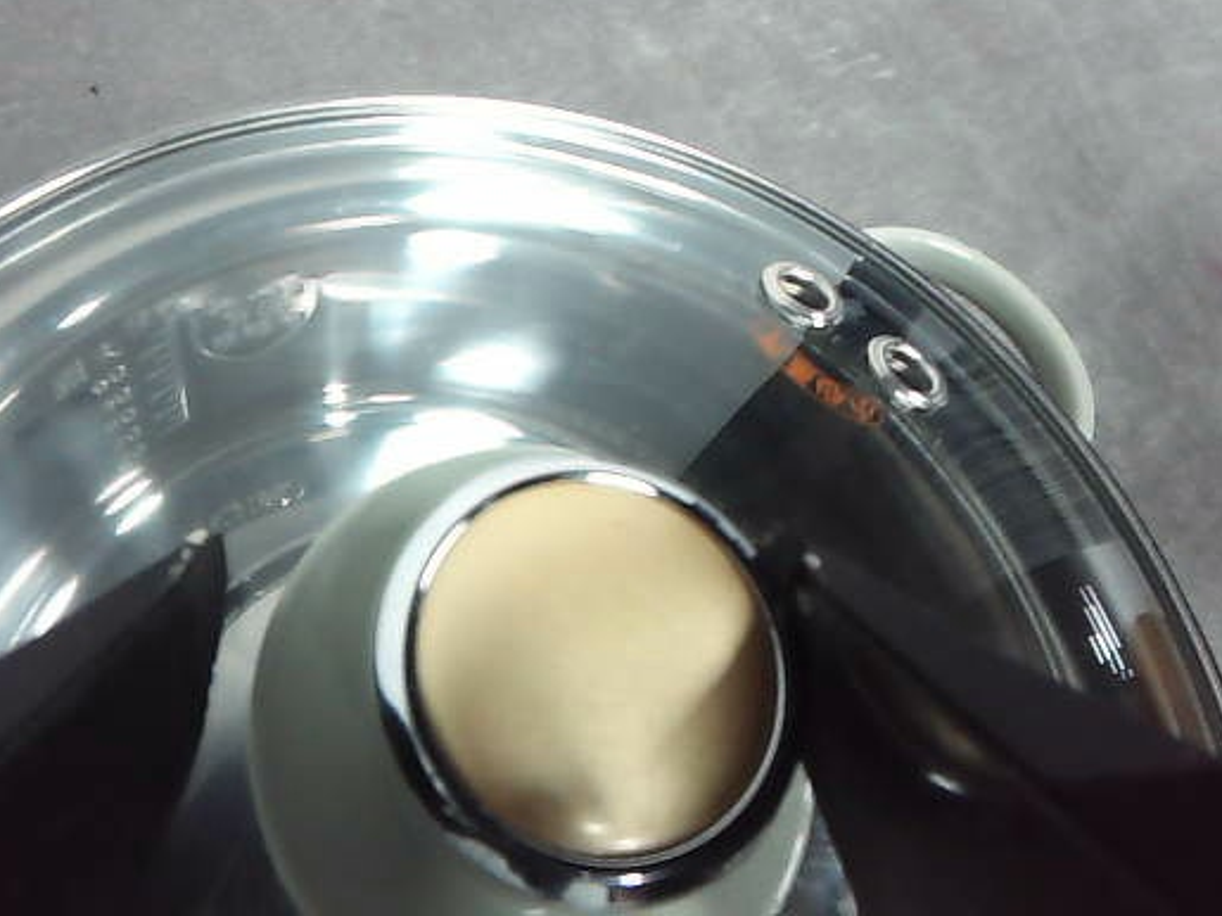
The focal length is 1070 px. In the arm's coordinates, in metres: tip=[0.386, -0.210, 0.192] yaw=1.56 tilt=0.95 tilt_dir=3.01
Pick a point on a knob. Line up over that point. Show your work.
Knob: pixel (582, 691)
Going straight down, the gripper lands at: (491, 565)
Offset right in the picture ≈ 0.007 m
Offset up in the picture ≈ -0.019 m
Picture right, in the arm's axes = (cos(yaw), sin(yaw)) = (cos(1.56), sin(1.56)) = (0.011, 1.000)
Picture up, in the arm's axes = (-sin(yaw), cos(yaw)) = (-1.000, 0.011)
Move = offset right · picture right + offset up · picture up = 0.007 · (0.011, 1.000) + (-0.019) · (-1.000, 0.011) = (0.019, 0.007) m
Goal = tip + move = (0.386, -0.210) + (0.019, 0.007) = (0.405, -0.203) m
Distance to move = √(0.019² + 0.007²) = 0.02025 m
Already lined up (within 0.02 m)? 0.02025 ≥ 0.02, so no
